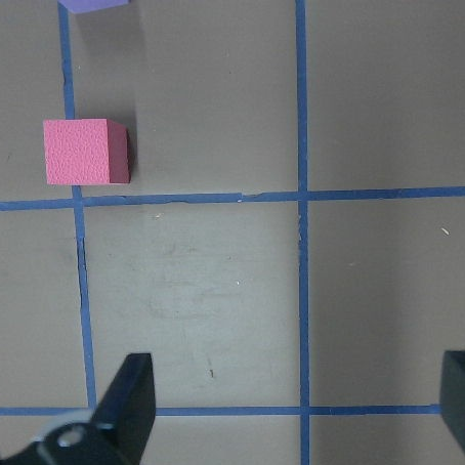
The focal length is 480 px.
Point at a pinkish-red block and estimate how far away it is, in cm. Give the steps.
Position in the image: (84, 152)
Edge pixels: (44, 152), (130, 152)
Apparent size = 130 − 44 = 86 px
True size ≈ 8.3 cm
Depth = focal length × true size / apparent size = 480 × 8.3 / 86 = 46.3 cm
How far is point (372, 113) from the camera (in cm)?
48.5
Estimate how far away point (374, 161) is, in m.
0.492
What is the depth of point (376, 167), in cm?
49.2
